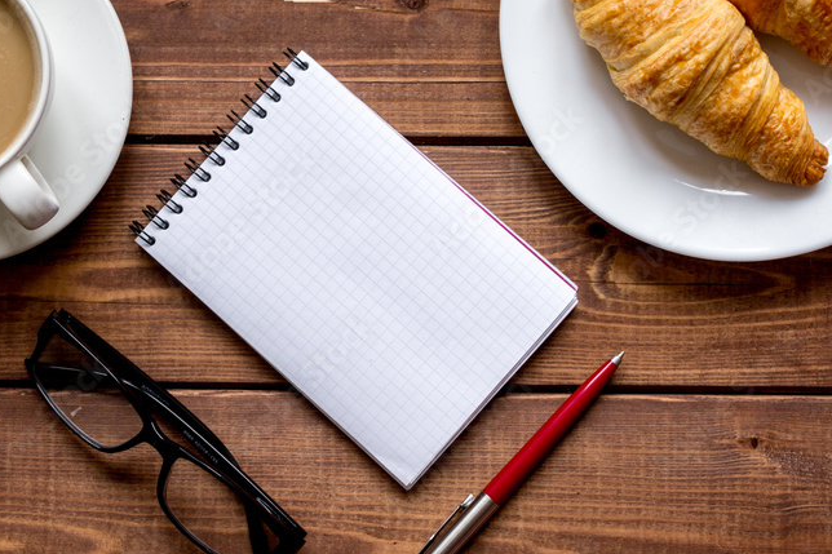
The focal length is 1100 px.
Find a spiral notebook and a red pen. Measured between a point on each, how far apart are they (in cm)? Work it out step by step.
Spiral notebook: at (354, 267), depth ≈ 46.6 cm
Red pen: at (501, 486), depth ≈ 46.5 cm
Offset across the image ≈ 11.1 cm
Depth offset = 46.6 - 46.5 = 0.1 cm
Total distance = sqrt(offset across the image^2 + depth offset^2) = sqrt(11.1^2 + 0.1^2) = 11.1 cm
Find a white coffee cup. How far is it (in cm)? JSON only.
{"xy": [12, 158], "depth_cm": 40.5}
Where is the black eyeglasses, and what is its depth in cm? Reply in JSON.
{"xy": [173, 434], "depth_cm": 47.4}
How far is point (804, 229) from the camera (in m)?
0.453
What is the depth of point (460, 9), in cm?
47.6
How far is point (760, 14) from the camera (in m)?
0.449
